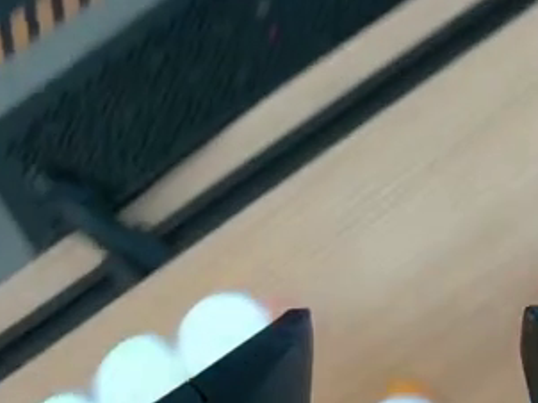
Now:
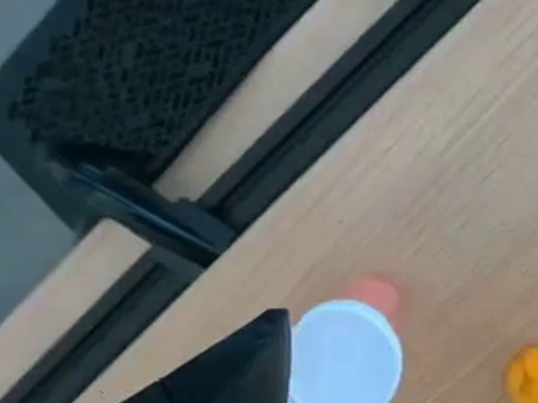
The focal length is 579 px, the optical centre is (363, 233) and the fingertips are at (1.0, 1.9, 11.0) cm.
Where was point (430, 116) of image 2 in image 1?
[344, 182]
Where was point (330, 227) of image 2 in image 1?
[249, 259]
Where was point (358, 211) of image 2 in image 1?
[275, 249]
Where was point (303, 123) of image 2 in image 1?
[248, 179]
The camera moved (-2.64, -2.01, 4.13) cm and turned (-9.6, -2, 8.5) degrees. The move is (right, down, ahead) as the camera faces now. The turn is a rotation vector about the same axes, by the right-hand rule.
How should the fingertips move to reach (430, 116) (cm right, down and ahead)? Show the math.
Match in image 1: (344, 182)
Lens distortion: small
With the camera's turn undone = (344, 182) rotated by (9.6, 2, -8.5) degrees = (349, 84)
Shift in x = 349 - 430 = -81 px
Pixels from centre = 349 - 363 = -14 px
Depth = (focal length * move right - pixels from centre * move ahead) / shift = (579 * (-2.64) - (-14) * 4.13) / (-81) = (-1528.56 - (-57.82)) / (-81) = -1470.74 / (-81) = 18.2 cm
Right of the camera = (x - centre x) * depth / focal length = (430 - 363) * 18.2 / 579 = 2.1 cm
Down from the camera = (y - centre y) * depth / focal length = (116 - 233) * 18.2 / 579 = -3.7 cm
From the fingertips = (right, down, depth) - fingertips = (2.1, -3.7, 18.2) - (1.0, 1.9, 11.0) = (1.1, -5.6, 7.2) cm
Between the fingers? no
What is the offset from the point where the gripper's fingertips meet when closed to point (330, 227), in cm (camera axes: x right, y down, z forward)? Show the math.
Match in image 1: (249, 259)
Lens distortion: small
With the camera's turn undone = (249, 259) rotated by (9.6, 2, -8.5) degrees = (267, 177)
Shift in x = 267 - 330 = -63 px
Pixels from centre = 267 - 363 = -96 px
Depth = (focal length * move right - pixels from centre * move ahead) / shift = (579 * (-2.64) - (-96) * 4.13) / (-63) = (-1528.56 - (-396.48)) / (-63) = -1132.08 / (-63) = 18.0 cm
Right of the camera = (x - centre x) * depth / focal length = (330 - 363) * 18.0 / 579 = -1.0 cm
Down from the camera = (y - centre y) * depth / focal length = (227 - 233) * 18.0 / 579 = -0.2 cm
From the fingertips = (right, down, depth) - fingertips = (-1.0, -0.2, 18.0) - (1.0, 1.9, 11.0) = (-2.0, -2.1, 7.0) cm
Between the fingers? no
